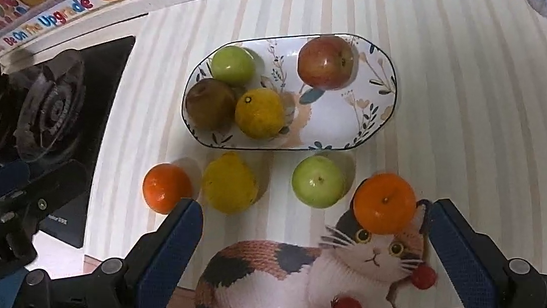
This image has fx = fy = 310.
If the robot picked up the dark red fruit at (425, 276) and carried it over to the red apple at (325, 63), would it move up or down in the image?
Up.
To head to the green apple at (317, 180), should the red apple at (325, 63) move down or up in the image?
Down.
one word, left or right: which side of the dark red fruit at (425, 276) is the green apple at (317, 180) on in the picture?
Left.
